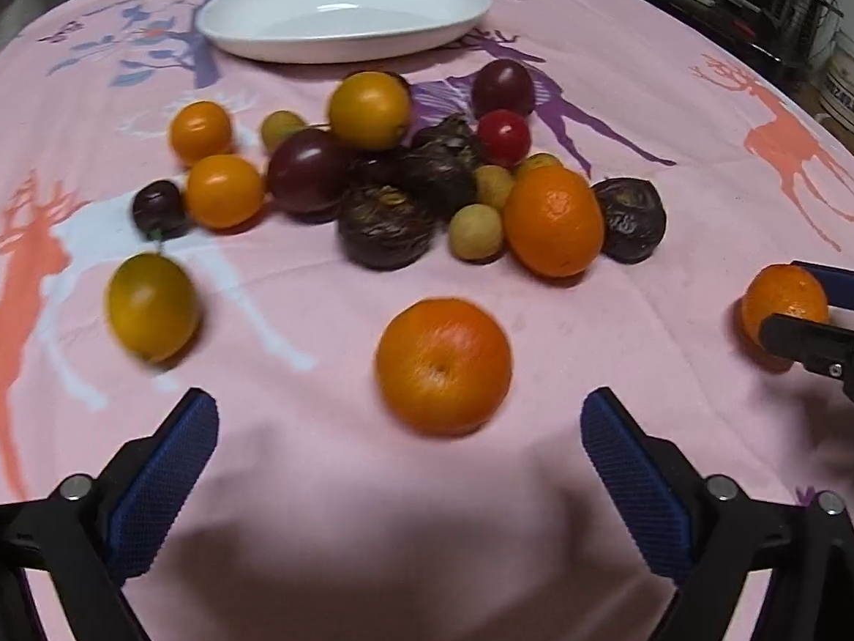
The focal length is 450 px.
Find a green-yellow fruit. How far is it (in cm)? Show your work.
Position in the image: (475, 231)
Edges: (476, 204), (476, 260)
Size in pixels = 260 - 204 = 56 px
Physical size ≈ 2.3 cm
Depth = focal length · physical size / size in pixels = 450 · 2.3 / 56 = 18.5 cm
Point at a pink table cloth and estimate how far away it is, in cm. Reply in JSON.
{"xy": [349, 575], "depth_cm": 11.0}
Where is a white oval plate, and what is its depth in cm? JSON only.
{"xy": [332, 13], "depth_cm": 37.3}
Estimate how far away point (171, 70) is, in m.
0.314
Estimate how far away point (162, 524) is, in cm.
7.3
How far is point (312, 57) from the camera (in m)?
0.274
